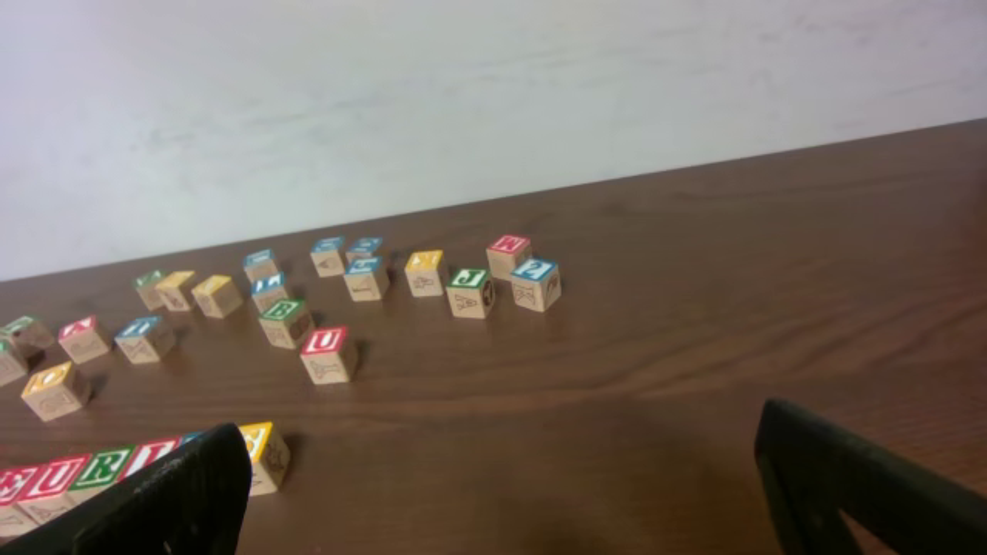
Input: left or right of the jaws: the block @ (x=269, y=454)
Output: Left, no doubt.
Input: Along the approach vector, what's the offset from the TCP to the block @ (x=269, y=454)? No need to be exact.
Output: Around 0.16 metres to go.
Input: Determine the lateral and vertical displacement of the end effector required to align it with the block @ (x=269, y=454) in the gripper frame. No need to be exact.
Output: It's 0.13 metres left and 0.15 metres down in the gripper's frame.
